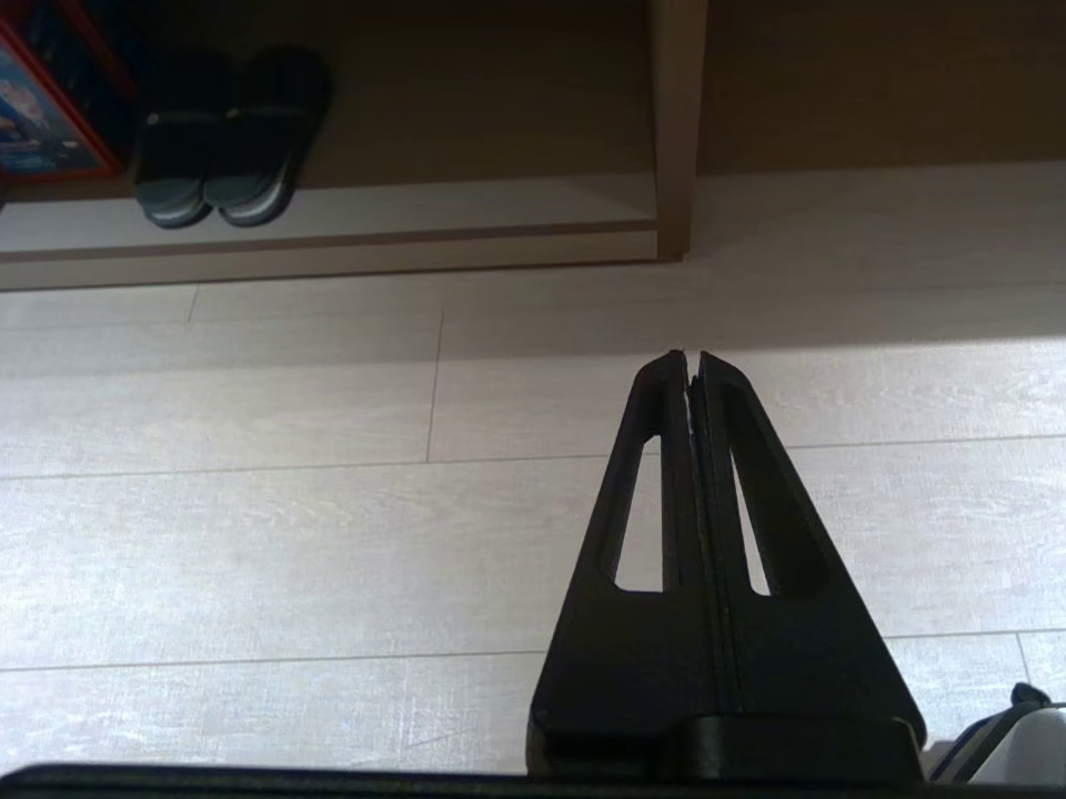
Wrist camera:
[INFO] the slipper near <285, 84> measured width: 0.102m
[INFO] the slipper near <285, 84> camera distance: 0.887m
